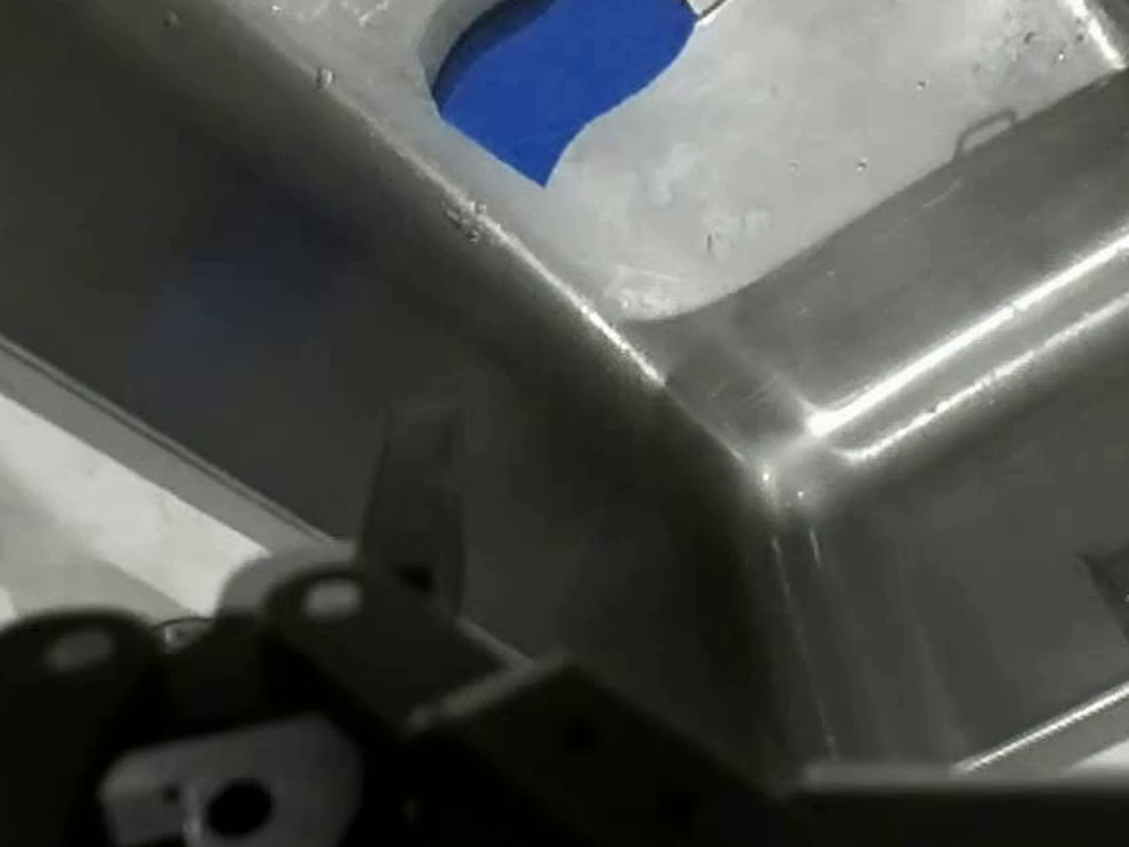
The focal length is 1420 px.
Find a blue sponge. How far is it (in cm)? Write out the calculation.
Pixel: (585, 35)
Opposite edges: (509, 0), (611, 108)
Span in pixels = √((611 - 509)² + (108 - 0)²) = 149 px
Real span ≈ 6.9 cm
Distance from the camera = focal length · real span / span in pixels = 1420 · 6.9 / 149 = 65.8 cm
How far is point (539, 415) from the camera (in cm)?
74.1
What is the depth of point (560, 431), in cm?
75.2
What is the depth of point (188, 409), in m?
0.51
